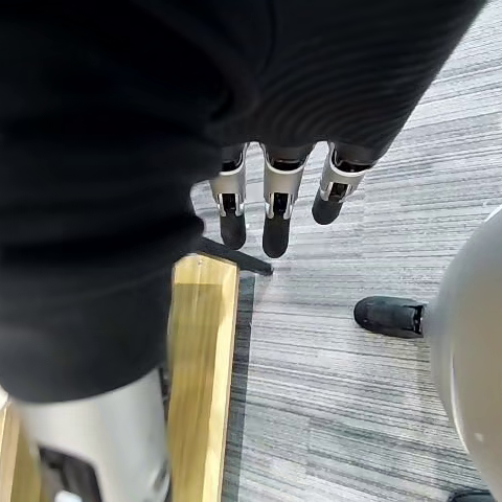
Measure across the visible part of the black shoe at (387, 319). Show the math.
Real size ≈ 6.2 cm
Opposite edges: (386, 334), (391, 297)
Apparent size = √((391 - 386)² + (334 - 297)²) = 37 px
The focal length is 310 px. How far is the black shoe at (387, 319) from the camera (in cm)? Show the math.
Depth = focal length · real size / apparent size = 310 · 6.2 / 37 = 51.9 cm
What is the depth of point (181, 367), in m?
0.58
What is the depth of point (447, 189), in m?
0.52
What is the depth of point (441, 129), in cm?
54.3
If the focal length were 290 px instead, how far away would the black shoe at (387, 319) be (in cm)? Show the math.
Depth = focal length · real size / apparent size = 290 · 6.2 / 37 = 48.6 cm
